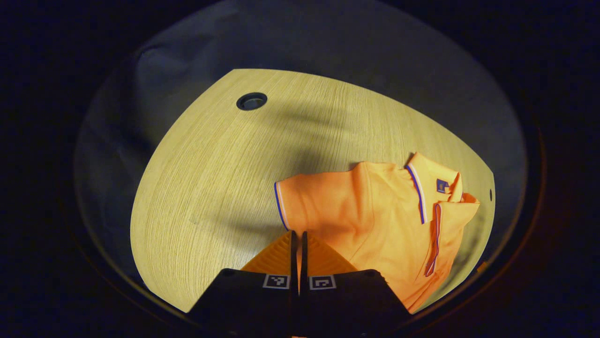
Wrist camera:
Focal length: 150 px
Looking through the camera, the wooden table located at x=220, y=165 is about 18.7 centimetres away.
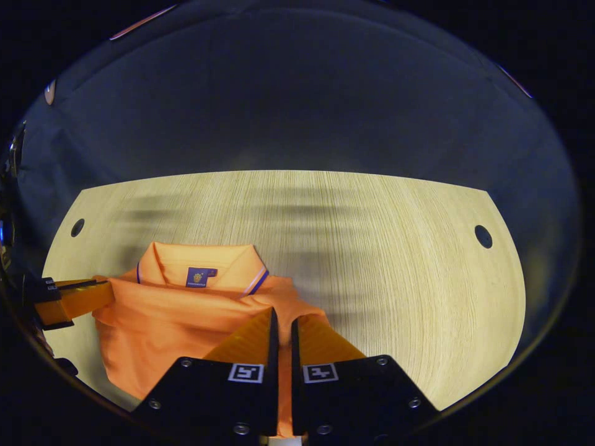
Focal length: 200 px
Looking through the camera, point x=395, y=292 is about 20.6 centimetres away.
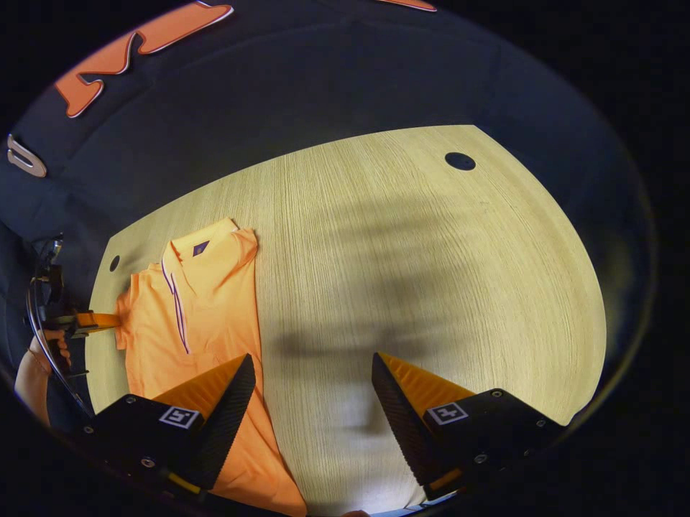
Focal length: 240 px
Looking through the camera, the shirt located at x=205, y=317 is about 25.9 centimetres away.
